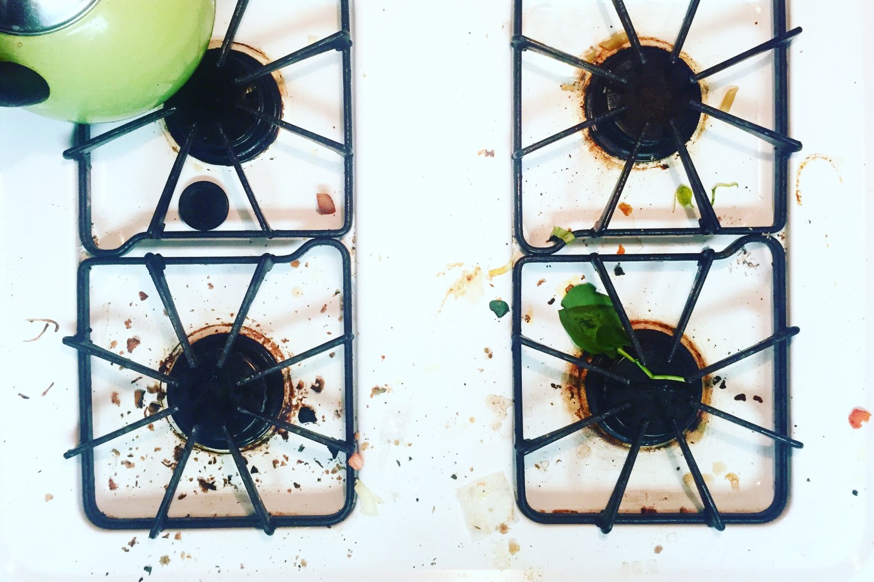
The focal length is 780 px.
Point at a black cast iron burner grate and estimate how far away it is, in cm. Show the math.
Pixel: (659, 400)
Endpoints: (517, 476), (784, 314)
Size in pixels = √((784 - 517)² + (476 - 314)²) = 312 px
Real size ≈ 24.7 cm
Distance = focal length · real size / size in pixels = 780 · 24.7 / 312 = 61.8 cm
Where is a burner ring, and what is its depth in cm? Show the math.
Pixel: (223, 392)
Endpoints: (171, 415), (279, 371)
Size in pixels = √((279 - 171)² + (415 - 371)²) = 117 px
Real size ≈ 9.3 cm
Distance = focal length · real size / size in pixels = 780 · 9.3 / 117 = 62.0 cm
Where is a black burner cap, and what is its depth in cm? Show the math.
Pixel: (643, 104)
Endpoints: (597, 144), (687, 65)
Size in pixels = √((687 - 597)² + (144 - 65)²) = 120 px
Real size ≈ 9.5 cm
Distance = focal length · real size / size in pixels = 780 · 9.5 / 120 = 61.8 cm
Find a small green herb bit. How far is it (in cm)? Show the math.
Pixel: (592, 320)
Endpoints: (568, 291), (616, 356)
Size in pixels = √((616 - 568)² + (356 - 291)²) = 81 px
Real size ≈ 6.5 cm
Distance = focal length · real size / size in pixels = 780 · 6.5 / 81 = 62.6 cm
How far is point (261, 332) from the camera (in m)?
0.640
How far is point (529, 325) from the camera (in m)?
0.639
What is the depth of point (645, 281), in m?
0.639
